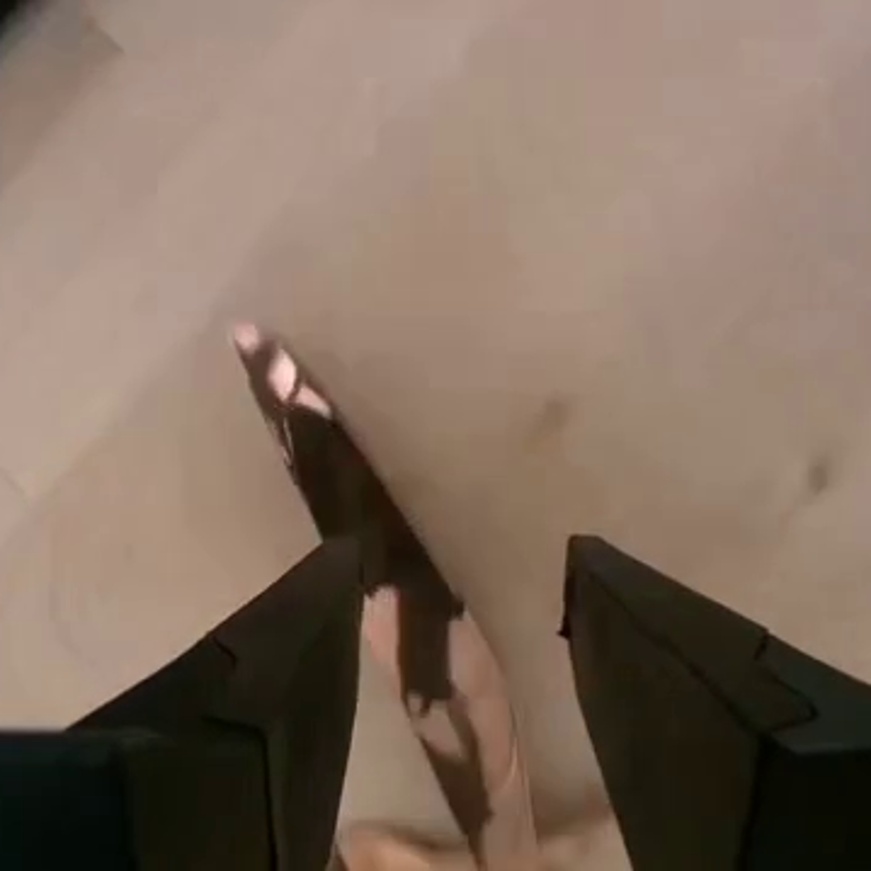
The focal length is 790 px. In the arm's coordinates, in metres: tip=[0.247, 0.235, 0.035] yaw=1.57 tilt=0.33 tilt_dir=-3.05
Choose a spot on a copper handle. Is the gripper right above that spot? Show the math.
Copper handle: pixel (416, 636)
Where the gripper would land: (457, 540)
Gap right in the picture ~ -0.008 m
Gap up in the picture ~ -0.019 m
Picture right, in the arm's axes = (cos(yaw), sin(yaw)) = (cos(1.57), sin(1.57)) = (0.001, 1.000)
Picture up, in the arm's axes = (-sin(yaw), cos(yaw)) = (-1.000, 0.001)
Move = gap right * picture right + gap up * picture up = -0.008 * (0.001, 1.000) + (-0.019) * (-1.000, 0.001) = (0.019, -0.008) m
Goal = tip + move = (0.247, 0.235) + (0.019, -0.008) = (0.266, 0.227) m
Distance to move = sqrt(0.019**2 + (-0.008)**2) = 0.021 m
Lined up (within 0.02 m)? 0.021 >= 0.02, so no
